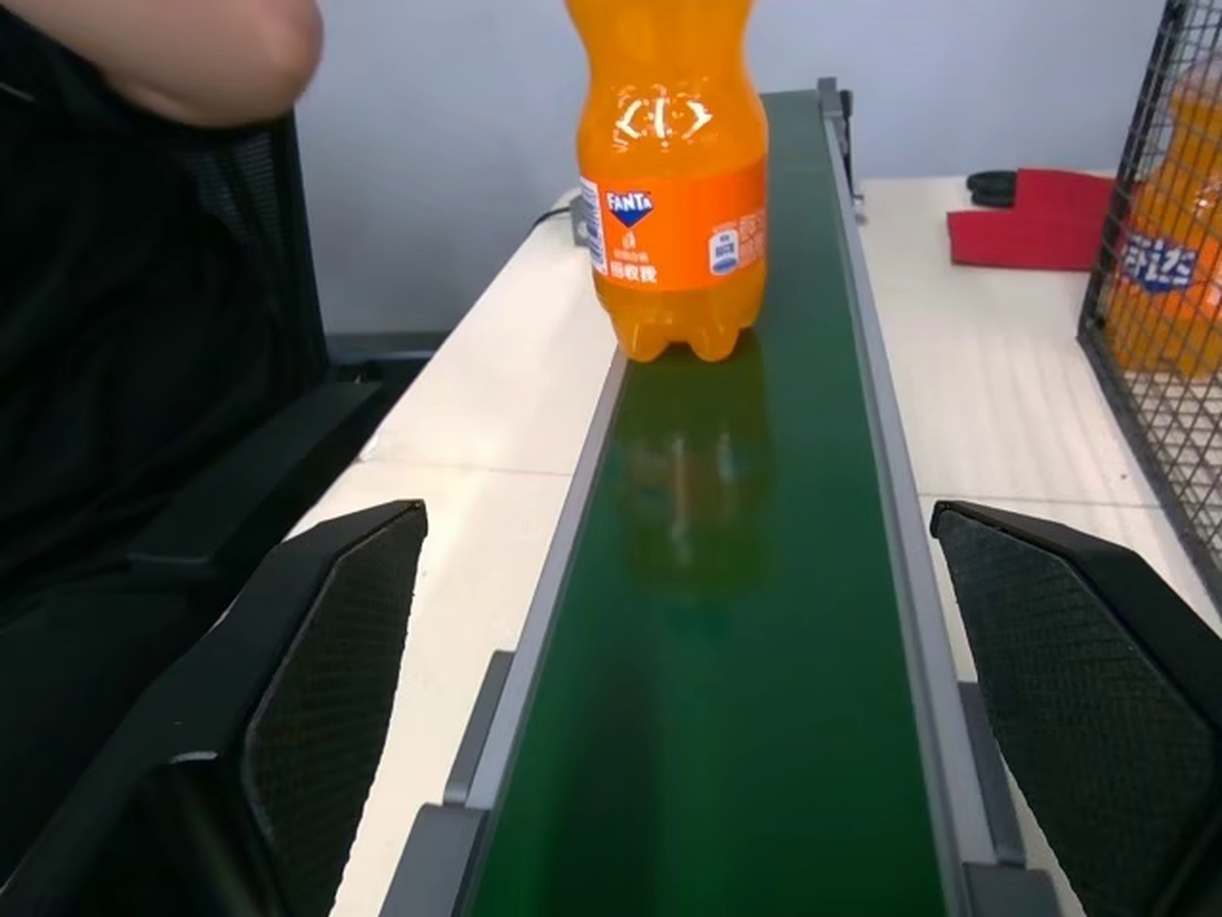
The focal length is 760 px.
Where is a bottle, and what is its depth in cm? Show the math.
Pixel: (673, 138)
Endpoints: (583, 184), (766, 172)
Size in the image = √((766 − 583)² + (184 − 172)²) = 183 px
Actual size ≈ 5.3 cm
Depth = focal length × actual size ÷ size in the image = 760 × 5.3 ÷ 183 = 22.0 cm
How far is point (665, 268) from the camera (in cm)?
22.2
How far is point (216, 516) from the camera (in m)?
0.474
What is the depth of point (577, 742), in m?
0.130
